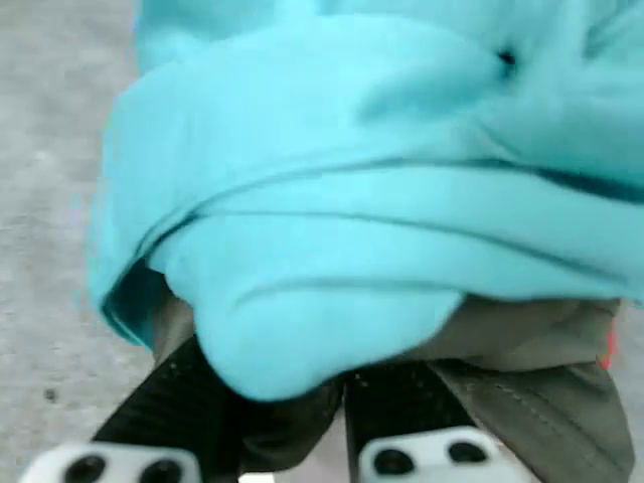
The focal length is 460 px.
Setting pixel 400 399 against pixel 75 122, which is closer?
pixel 400 399

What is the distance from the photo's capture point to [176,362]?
4.08 inches

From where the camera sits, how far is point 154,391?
0.093 metres

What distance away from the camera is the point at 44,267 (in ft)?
0.619

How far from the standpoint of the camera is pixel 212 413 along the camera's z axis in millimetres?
88

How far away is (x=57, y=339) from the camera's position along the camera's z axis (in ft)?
0.637

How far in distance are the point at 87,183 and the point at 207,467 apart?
0.465 feet

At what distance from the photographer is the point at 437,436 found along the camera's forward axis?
0.255 feet

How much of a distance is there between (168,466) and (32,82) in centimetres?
16.4

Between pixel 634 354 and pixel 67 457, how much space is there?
0.752 feet

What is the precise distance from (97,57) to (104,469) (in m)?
0.156

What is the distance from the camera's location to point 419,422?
86mm

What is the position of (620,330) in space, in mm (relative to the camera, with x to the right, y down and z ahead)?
(139, 42, 205)

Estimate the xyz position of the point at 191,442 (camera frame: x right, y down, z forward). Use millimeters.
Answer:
(-20, 36, 80)

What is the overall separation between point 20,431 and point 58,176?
0.370 ft

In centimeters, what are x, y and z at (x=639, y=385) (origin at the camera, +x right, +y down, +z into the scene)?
(15.2, 6.9, 20.9)

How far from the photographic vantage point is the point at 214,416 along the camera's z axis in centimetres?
8.8

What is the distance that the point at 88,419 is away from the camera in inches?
7.84

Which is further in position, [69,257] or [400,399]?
[69,257]

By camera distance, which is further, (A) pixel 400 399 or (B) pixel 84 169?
(B) pixel 84 169

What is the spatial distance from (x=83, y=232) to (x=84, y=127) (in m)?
0.042
